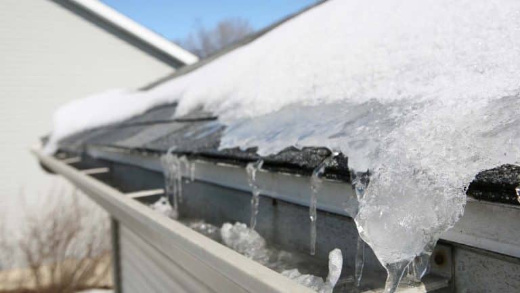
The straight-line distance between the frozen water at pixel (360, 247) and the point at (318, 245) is 8.3 centimetres.
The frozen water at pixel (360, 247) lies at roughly 67.9 centimetres from the camera.
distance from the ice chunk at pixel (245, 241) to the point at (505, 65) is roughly 38.2 centimetres
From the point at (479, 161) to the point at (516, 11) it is 24.8 centimetres.
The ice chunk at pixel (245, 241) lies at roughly 82.4 centimetres from the camera.
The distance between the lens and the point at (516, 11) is 72.1 centimetres.
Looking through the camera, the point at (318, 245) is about 75.1 centimetres away.
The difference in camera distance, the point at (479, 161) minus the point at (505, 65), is -8.8 centimetres.
